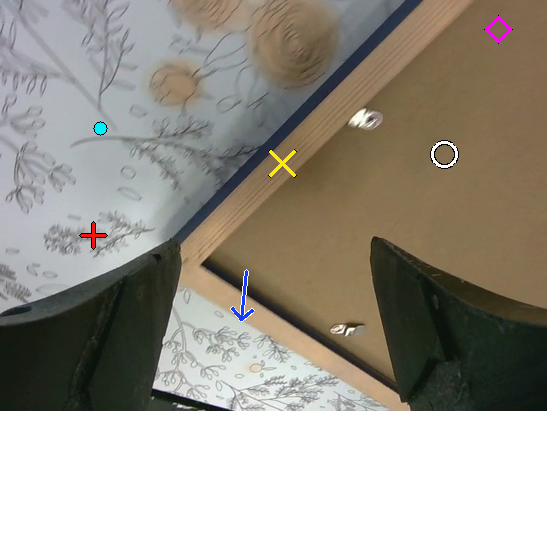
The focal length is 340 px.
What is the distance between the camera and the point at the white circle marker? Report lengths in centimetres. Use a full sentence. The distance between the lens and the point at the white circle marker is 17.6 cm.
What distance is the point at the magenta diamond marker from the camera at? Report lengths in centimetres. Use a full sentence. The point at the magenta diamond marker appears at a camera distance of 15.2 cm.
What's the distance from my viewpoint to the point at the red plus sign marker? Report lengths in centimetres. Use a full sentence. The point at the red plus sign marker lies at roughly 17.4 cm from the camera.
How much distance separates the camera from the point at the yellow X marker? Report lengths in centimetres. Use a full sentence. In this image, the depth of the point at the yellow X marker is roughly 15.7 cm.
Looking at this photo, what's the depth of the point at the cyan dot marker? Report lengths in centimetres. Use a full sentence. The z-distance from the camera to the point at the cyan dot marker is 15.1 cm.
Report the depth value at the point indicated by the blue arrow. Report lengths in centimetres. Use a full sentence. The point indicated by the blue arrow sits 19.8 cm from the camera.
